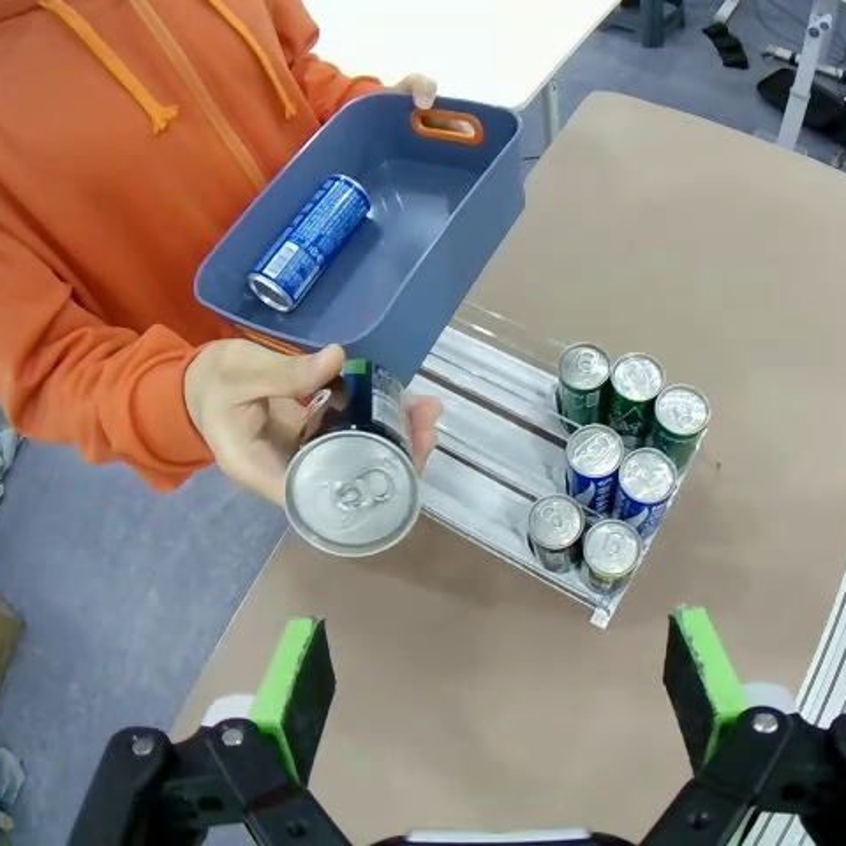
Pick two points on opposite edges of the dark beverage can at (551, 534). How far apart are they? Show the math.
Real size ≈ 4.6 cm
Endpoints: (529, 534), (580, 534)
Apparent size = 580 - 529 = 51 px
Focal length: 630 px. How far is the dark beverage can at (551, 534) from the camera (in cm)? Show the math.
Depth = focal length * real size / apparent size = 630 * 4.6 / 51 = 56.8 cm
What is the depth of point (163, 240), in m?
0.52
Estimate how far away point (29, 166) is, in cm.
39.1
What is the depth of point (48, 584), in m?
1.65
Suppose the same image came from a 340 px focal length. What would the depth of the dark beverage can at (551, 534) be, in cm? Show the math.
Depth = focal length * real size / apparent size = 340 * 4.6 / 51 = 30.7 cm
